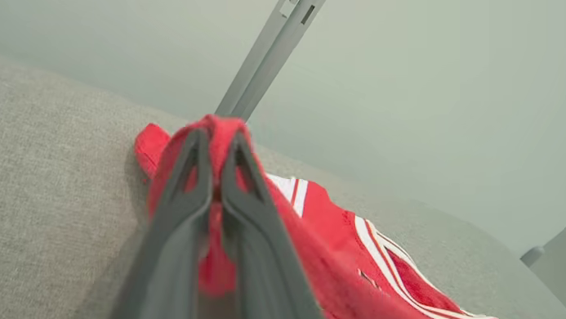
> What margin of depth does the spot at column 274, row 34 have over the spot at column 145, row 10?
9.9 cm
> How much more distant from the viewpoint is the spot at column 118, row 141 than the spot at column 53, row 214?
9.1 cm
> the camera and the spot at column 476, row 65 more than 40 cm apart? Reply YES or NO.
YES
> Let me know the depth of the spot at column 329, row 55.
75.3 cm
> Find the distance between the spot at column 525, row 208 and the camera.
118.4 cm
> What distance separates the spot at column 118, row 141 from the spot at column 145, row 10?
37.0 cm
